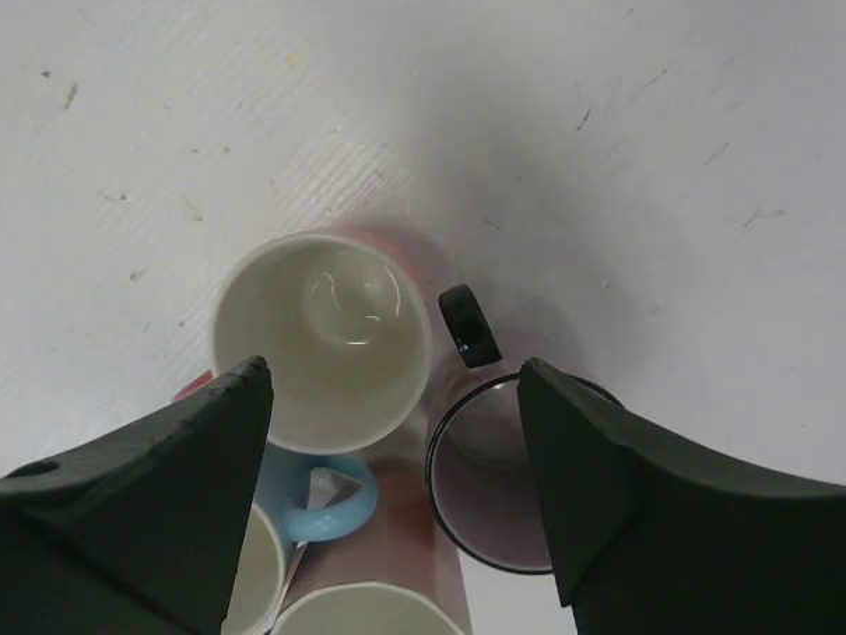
How far apart sideways are the gripper tips and the cup located at [388, 579], and in what direction? Roughly is fine. Write numbers in words.
left three millimetres

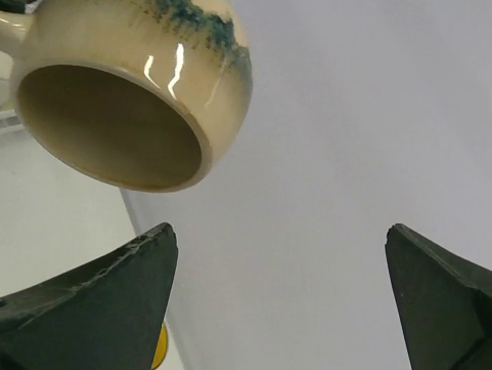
How far apart sideways are the gripper tips and the beige cup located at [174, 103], and in what direction? Roughly is fine. Write numbers in words.
left forty millimetres

